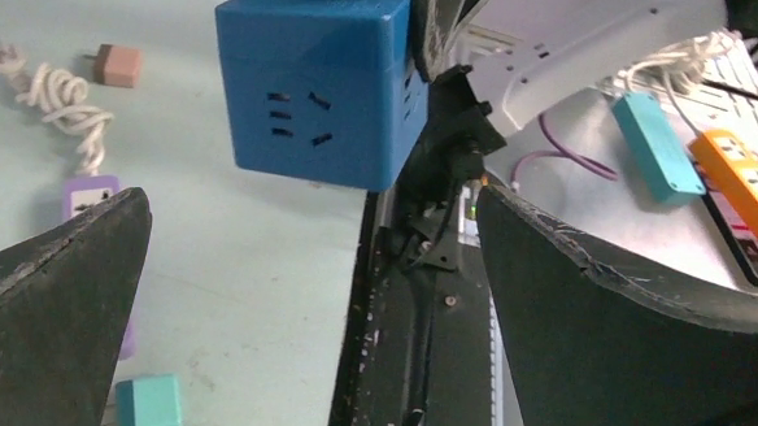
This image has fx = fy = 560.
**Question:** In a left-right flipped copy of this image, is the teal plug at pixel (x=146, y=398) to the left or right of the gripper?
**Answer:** right

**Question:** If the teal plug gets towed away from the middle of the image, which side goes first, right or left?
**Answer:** left

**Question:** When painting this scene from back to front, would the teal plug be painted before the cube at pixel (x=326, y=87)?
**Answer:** yes

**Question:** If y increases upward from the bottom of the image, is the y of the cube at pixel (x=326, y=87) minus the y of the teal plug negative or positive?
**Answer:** positive

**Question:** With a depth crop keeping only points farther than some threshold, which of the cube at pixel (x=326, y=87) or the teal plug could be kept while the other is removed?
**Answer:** the teal plug

